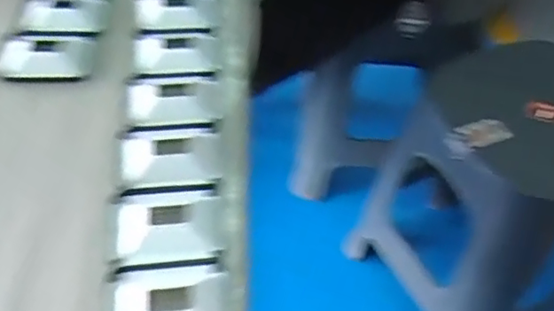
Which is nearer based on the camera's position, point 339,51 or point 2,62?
point 2,62

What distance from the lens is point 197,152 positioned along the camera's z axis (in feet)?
1.54

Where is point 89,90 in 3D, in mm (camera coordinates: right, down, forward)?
(-168, -58, 524)

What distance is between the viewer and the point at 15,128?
0.48m

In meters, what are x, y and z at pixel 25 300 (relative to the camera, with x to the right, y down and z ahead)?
(-0.168, 0.097, 0.385)

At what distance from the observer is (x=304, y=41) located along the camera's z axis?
150.5cm

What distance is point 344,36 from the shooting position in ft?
4.76

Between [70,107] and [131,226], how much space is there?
14.8 centimetres

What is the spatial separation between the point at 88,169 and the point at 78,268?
3.59 inches

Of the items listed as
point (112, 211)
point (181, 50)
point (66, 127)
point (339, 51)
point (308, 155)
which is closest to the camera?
point (112, 211)

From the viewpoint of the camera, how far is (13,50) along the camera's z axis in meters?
0.55

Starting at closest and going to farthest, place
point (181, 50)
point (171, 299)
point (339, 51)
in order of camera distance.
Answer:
point (171, 299)
point (181, 50)
point (339, 51)

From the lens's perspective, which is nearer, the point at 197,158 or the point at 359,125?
the point at 197,158

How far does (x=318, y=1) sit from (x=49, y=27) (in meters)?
0.87

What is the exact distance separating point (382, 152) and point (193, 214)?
3.185 ft

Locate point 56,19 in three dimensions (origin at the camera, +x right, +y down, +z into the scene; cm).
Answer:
(-21.9, -13.4, 58.2)

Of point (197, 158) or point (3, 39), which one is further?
point (3, 39)

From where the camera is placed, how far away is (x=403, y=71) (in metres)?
1.57

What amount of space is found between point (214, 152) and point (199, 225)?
0.271ft

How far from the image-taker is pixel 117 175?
1.505ft

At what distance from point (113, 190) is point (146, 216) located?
0.05 metres

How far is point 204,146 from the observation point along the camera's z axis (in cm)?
48.0

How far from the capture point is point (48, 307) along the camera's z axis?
0.38 metres
